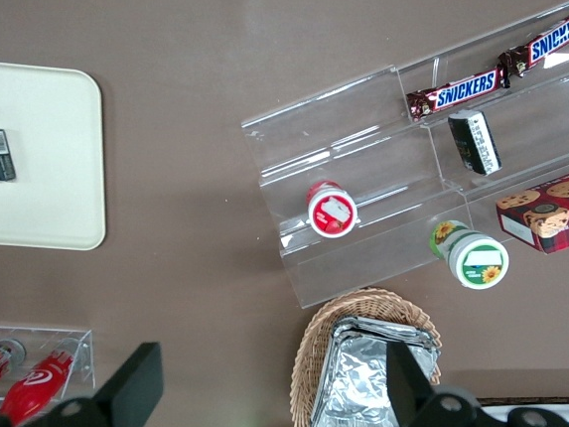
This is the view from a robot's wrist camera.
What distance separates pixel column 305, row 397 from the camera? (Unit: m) About 0.624 m.
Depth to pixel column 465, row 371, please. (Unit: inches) About 25.9 in.
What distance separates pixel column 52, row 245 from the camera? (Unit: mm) About 623 mm.
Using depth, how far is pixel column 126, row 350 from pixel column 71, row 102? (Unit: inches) About 15.5 in.
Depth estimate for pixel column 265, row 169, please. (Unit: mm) About 580 mm.
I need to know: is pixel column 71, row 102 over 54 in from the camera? No.
